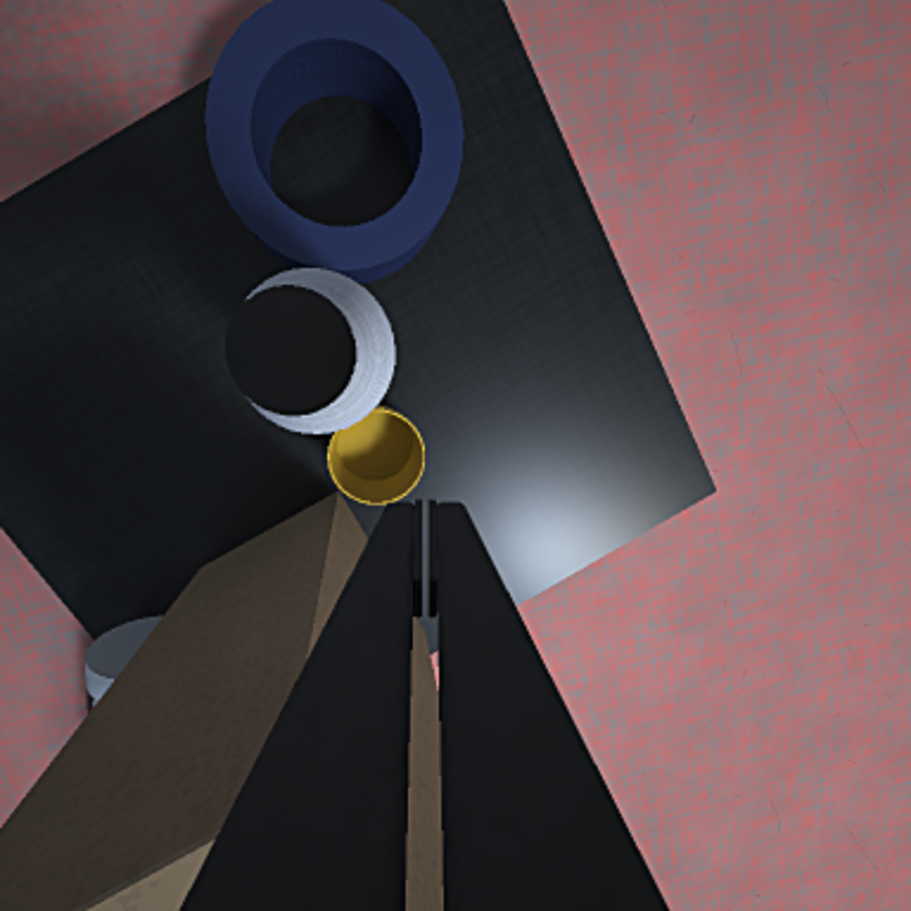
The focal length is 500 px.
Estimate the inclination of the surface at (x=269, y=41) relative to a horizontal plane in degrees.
~0°.
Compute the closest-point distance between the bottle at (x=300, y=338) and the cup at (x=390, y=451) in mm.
~4 mm.
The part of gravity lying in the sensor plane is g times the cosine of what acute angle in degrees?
~75°.
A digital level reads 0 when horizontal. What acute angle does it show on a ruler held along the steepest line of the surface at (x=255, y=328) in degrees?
~0°.
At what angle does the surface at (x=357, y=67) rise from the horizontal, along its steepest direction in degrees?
~90°.
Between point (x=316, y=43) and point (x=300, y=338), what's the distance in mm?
~183 mm.
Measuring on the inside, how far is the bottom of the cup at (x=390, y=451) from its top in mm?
~39 mm.
